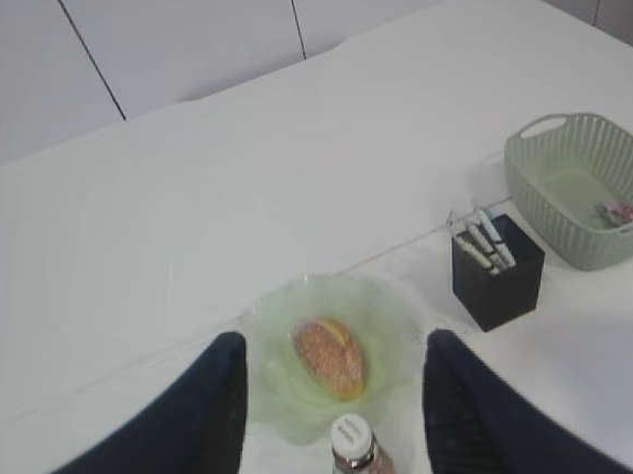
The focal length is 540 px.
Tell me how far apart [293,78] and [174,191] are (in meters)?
0.36

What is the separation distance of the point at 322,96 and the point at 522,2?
496 mm

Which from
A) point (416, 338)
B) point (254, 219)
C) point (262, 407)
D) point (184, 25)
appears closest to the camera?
point (262, 407)

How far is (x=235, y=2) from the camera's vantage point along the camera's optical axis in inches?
41.08

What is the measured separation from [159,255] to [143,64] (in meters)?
0.43

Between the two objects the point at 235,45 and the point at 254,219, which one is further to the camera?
the point at 235,45

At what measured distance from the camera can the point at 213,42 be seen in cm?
107.6

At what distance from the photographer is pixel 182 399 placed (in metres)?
0.09

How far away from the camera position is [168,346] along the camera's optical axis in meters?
0.72

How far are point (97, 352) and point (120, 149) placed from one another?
458mm

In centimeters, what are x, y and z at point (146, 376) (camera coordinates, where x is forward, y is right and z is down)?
(69.3, -21.3, 17.6)

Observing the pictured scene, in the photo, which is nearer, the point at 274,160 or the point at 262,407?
the point at 262,407

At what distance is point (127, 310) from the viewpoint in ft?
2.54

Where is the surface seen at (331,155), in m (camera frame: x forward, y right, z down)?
(0.922, 0.026, -0.139)

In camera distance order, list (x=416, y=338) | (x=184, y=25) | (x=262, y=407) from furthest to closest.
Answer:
(x=184, y=25) > (x=416, y=338) > (x=262, y=407)

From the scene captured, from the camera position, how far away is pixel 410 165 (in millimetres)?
869

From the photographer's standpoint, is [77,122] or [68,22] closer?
[68,22]

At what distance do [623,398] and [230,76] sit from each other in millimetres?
913

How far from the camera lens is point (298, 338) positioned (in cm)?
62.0

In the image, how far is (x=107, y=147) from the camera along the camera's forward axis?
1.06 metres

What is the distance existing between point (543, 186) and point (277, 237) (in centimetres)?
39.6

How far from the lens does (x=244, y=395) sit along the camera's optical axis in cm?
11.9

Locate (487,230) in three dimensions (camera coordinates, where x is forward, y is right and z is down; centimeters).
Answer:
(60.8, 19.2, -0.7)
